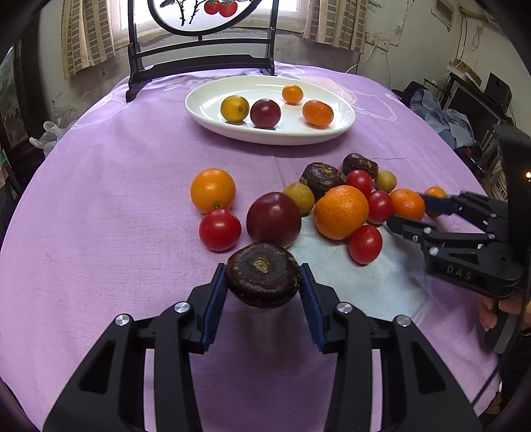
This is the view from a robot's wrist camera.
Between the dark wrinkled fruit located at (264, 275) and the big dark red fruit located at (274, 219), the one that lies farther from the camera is the big dark red fruit.
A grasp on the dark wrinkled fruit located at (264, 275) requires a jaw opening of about 40 mm.
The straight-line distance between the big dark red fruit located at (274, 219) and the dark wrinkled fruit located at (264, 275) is 43 mm.
